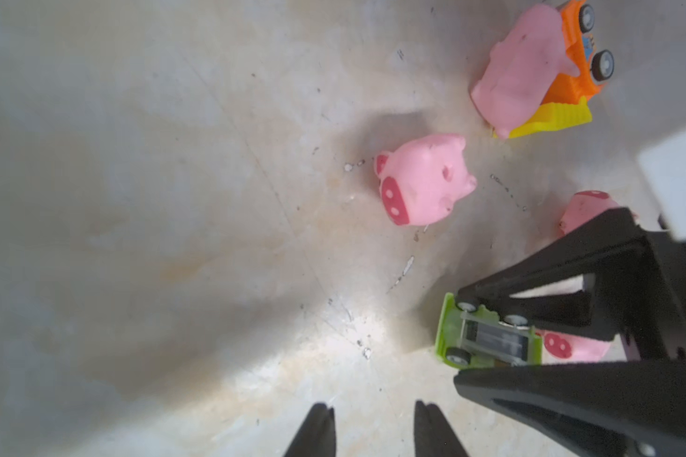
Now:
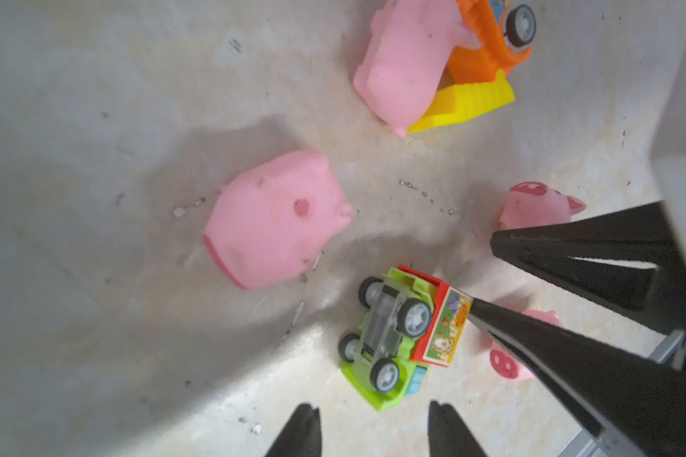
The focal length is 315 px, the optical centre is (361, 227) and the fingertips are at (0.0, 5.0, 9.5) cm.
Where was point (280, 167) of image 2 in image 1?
[437, 140]
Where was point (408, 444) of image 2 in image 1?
[469, 405]
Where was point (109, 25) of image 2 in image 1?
[331, 30]
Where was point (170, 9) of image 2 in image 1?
[367, 24]
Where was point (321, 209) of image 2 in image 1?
[457, 176]
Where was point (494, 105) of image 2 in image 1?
[577, 122]
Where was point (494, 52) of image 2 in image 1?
[582, 82]
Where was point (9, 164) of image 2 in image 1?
[261, 112]
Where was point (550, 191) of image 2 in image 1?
[611, 198]
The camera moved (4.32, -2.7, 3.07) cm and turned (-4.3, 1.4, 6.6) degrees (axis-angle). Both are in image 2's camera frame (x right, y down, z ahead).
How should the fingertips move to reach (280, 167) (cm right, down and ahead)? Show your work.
In image 1: (437, 140)
Lens distortion: small
Corrected for the turn = (437, 140) rotated by (4.3, -1.4, -6.6) degrees = (419, 107)
Disparity in x = 419 - 280 = 139 px
Pixels from centre = 419 - 361 = 58 px
Depth = (focal length × move right - pixels from centre × move ahead) / disparity = (315 × 4.32 - 58 × 3.07) / 139 = (1360.8 - 178.06) / 139 = 1182.74 / 139 = 8.5 cm
Right of the camera = (x - centre x) × depth / focal length = (280 - 361) × 8.5 / 315 = -2.2 cm
Down from the camera = (y - centre y) × depth / focal length = (167 - 227) × 8.5 / 315 = -1.6 cm
From the fingertips = (right, down, depth) - fingertips = (-2.2, -1.6, 8.5) - (0.0, 5.0, 9.5) = (-2.2, -6.6, -1.0) cm
Would closing now pinch that exact spot? no
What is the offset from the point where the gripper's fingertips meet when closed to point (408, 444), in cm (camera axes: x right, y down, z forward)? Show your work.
In image 1: (469, 405)
Lens distortion: small
Corrected for the turn = (469, 405) rotated by (4.3, -1.4, -6.6) degrees = (474, 361)
Disparity in y = 361 - 444 = -83 px
Pixels from centre = 361 - 227 = 134 px
Depth = (focal length × move down - pixels from centre × move ahead) / disparity = (315 × (-2.7) - 134 × 3.07) / (-83) = (-850.5 - 411.38) / (-83) = -1261.88 / (-83) = 15.2 cm
Right of the camera ≈ 2.3 cm
Down from the camera ≈ 9.8 cm
From the fingertips = (right, down, depth) - fingertips = (2.3, 9.8, 15.2) - (0.0, 5.0, 9.5) = (2.3, 4.8, 5.7) cm
Would closing now pinch that exact spot? no
